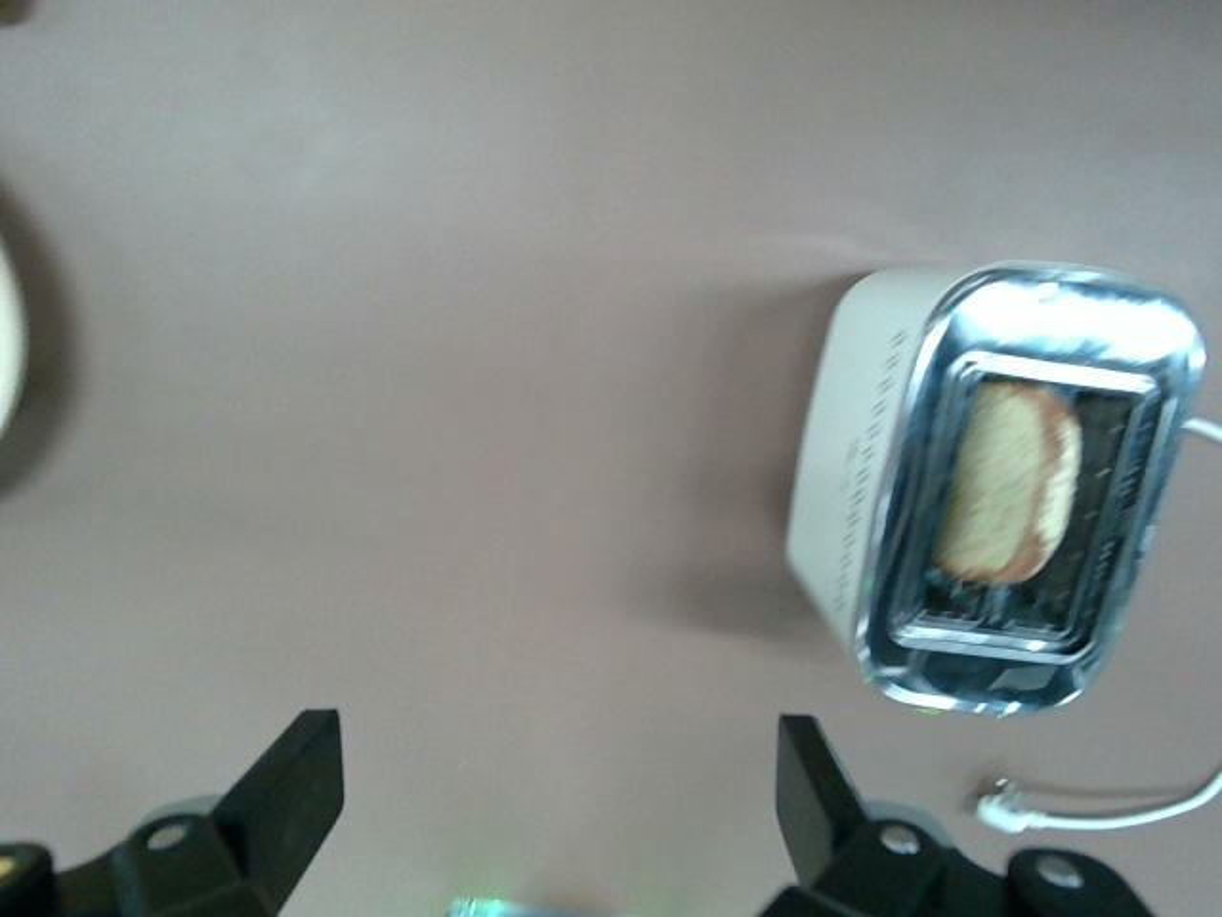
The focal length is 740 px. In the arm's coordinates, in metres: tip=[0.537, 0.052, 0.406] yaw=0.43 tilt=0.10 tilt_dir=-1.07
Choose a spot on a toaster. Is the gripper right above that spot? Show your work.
Toaster: pixel (919, 339)
Going straight down, the gripper lands at: (592, 426)
Gap right in the picture ~ 0.172 m
Gap up in the picture ~ 0.073 m
Picture right, in the arm's axes = (cos(yaw), sin(yaw)) = (cos(0.43), sin(0.43)) = (0.909, 0.417)
Picture up, in the arm's axes = (-sin(yaw), cos(yaw)) = (-0.417, 0.909)
Move = gap right * picture right + gap up * picture up = 0.172 * (0.909, 0.417) + 0.073 * (-0.417, 0.909) = (0.126, 0.138) m
Target = tip + move = (0.537, 0.052) + (0.126, 0.138) = (0.663, 0.190) m
Length of the move = sqrt(0.126**2 + 0.138**2) = 0.187 m
Lined up (within 0.02 m)? 0.187 >= 0.02, so no
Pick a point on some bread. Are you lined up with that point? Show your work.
Bread: pixel (1020, 449)
Going straight down, the gripper lands at: (592, 426)
Gap right in the picture ~ 0.226 m
Gap up in the picture ~ 0.015 m, after correcting for the viewing angle (in raw pixels, the point is below the landing spot)
Picture right, in the arm's axes = (cos(yaw), sin(yaw)) = (cos(0.43), sin(0.43)) = (0.909, 0.417)
Picture up, in the arm's axes = (-sin(yaw), cos(yaw)) = (-0.417, 0.909)
Move = gap right * picture right + gap up * picture up = 0.226 * (0.909, 0.417) + 0.015 * (-0.417, 0.909) = (0.199, 0.108) m
Target = tip + move = (0.537, 0.052) + (0.199, 0.108) = (0.736, 0.160) m
Length of the move = sqrt(0.199**2 + 0.108**2) = 0.226 m
Lined up (within 0.02 m)? 0.226 >= 0.02, so no
